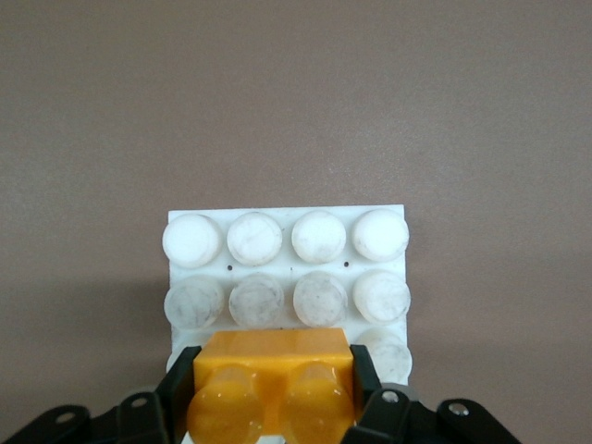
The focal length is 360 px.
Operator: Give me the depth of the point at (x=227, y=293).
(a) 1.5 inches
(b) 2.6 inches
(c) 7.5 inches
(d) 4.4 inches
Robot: c
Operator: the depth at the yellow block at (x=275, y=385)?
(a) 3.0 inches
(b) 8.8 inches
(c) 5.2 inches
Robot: c
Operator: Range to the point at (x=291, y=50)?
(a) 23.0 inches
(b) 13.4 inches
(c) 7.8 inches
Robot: c
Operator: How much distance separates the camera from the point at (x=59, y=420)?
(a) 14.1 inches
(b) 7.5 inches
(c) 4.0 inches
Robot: c
